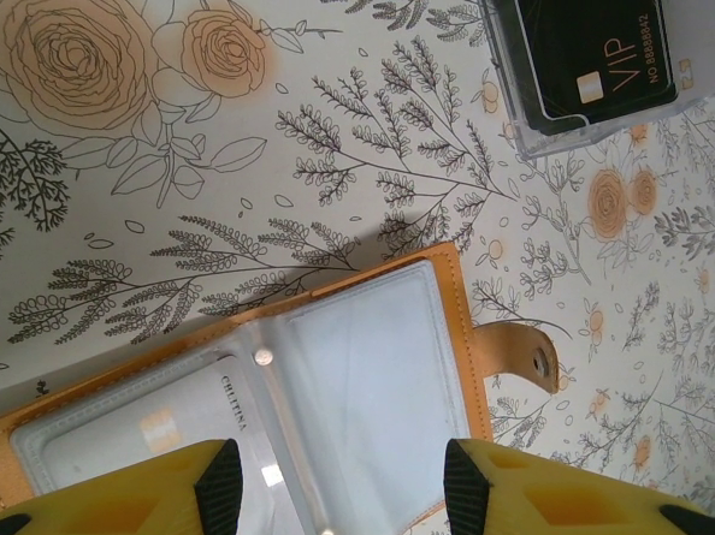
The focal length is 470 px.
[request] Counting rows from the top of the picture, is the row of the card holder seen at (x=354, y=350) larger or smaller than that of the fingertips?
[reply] smaller
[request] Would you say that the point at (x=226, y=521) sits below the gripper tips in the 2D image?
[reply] yes
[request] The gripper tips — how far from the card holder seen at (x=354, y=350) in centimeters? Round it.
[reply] 7
